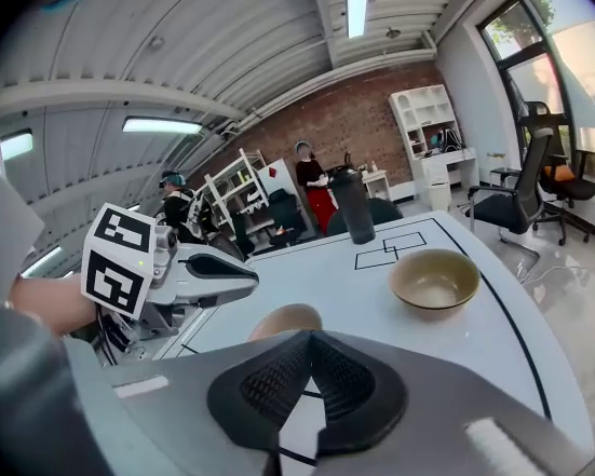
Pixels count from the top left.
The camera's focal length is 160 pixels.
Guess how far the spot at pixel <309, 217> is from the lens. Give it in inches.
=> 111.9 in.
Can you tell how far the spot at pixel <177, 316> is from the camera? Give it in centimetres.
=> 16.2 cm.
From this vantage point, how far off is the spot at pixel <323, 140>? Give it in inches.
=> 109.2 in.
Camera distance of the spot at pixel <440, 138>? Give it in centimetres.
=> 174.3 cm.
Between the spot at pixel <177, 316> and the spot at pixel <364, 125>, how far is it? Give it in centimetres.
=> 336.7 cm.
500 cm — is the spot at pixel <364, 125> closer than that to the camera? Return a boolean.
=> True
